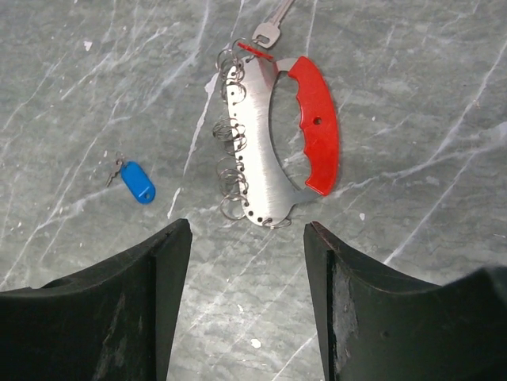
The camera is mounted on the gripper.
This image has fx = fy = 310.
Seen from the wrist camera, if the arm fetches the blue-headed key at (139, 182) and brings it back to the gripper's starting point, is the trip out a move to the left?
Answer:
yes
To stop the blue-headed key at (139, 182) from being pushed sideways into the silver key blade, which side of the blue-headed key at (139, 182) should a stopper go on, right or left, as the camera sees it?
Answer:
right
